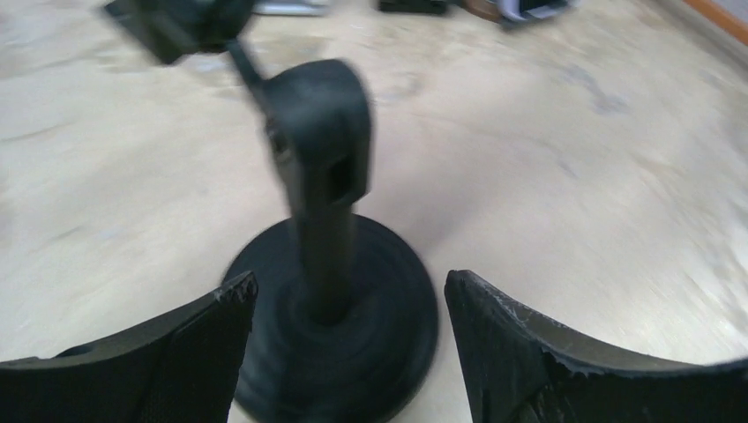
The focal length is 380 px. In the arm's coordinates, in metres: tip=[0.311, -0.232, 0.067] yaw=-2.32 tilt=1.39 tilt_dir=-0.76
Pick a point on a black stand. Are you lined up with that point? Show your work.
Black stand: pixel (341, 345)
Spot straight below the gripper: (358, 317)
Error right in the image ≈ -0.008 m
Error up in the image ≈ -0.014 m
Image right, in the arm's axes = (cos(yaw), sin(yaw)) = (cos(-2.32), sin(-2.32)) = (-0.681, -0.732)
Image up, in the arm's axes = (-sin(yaw), cos(yaw)) = (0.732, -0.681)
Move = error right · image right + error up · image up = -0.008 · (-0.681, -0.732) + (-0.014) · (0.732, -0.681) = (-0.005, 0.015) m
New position = tip + move = (0.311, -0.232) + (-0.005, 0.015) = (0.306, -0.217) m
Distance to move = √((-0.005)² + 0.015²) = 0.016 m
Lined up (within 0.02 m)? 0.016 < 0.02, so yes
